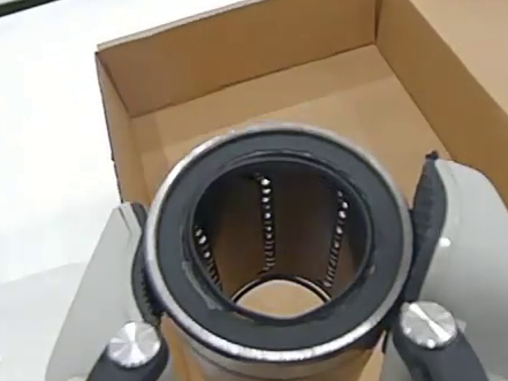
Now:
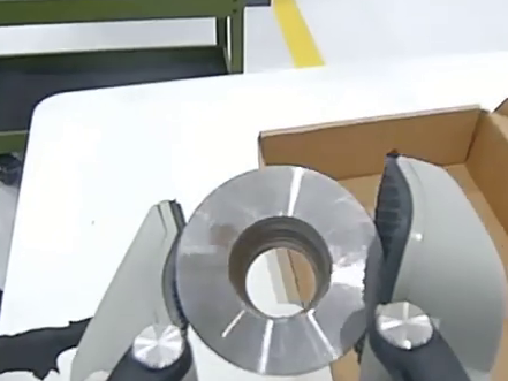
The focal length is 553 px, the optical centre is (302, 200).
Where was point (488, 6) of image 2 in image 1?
out of view
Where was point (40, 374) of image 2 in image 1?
out of view
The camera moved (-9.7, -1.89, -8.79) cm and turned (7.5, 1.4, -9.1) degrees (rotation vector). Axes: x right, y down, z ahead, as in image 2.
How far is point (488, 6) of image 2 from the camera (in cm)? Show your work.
Same point in image 1: out of view, so can't triangulate
Depth by eye ≈ 197.4 cm
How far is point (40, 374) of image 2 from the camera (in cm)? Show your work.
Same point in image 1: out of view, so can't triangulate
Depth by eye ≈ 30.7 cm
